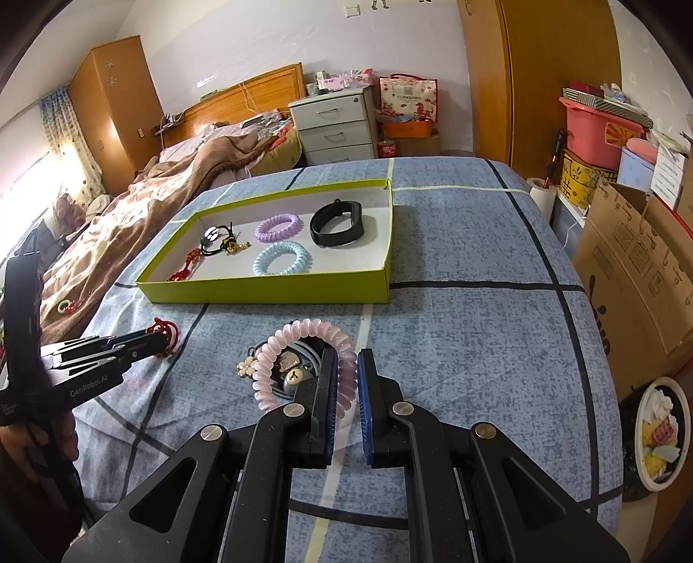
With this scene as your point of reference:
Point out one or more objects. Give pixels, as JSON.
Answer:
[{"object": "pink coil tie", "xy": [302, 359]}]

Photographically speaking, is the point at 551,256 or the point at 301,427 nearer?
the point at 301,427

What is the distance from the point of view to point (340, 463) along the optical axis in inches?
4.77

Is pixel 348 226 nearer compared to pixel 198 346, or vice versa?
pixel 198 346

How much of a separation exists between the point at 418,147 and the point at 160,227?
4.593 ft

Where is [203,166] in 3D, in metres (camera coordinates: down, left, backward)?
(-0.437, 0.495, -0.768)

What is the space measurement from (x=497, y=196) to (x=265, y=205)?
0.934 feet

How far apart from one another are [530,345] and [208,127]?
2.180 meters

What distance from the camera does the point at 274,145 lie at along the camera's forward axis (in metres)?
1.157

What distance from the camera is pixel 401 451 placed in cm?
6.4

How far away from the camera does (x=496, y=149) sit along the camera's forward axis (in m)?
0.905

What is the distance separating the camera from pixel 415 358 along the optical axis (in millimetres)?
157

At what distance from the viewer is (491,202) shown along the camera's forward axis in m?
0.258

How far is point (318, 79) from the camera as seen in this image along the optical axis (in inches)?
51.28

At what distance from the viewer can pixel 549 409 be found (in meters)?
0.109

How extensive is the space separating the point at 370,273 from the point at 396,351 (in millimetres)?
53

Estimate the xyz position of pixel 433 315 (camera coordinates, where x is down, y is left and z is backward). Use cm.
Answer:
(1.6, -6.1, -17.6)

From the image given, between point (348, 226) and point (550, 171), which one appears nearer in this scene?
point (348, 226)
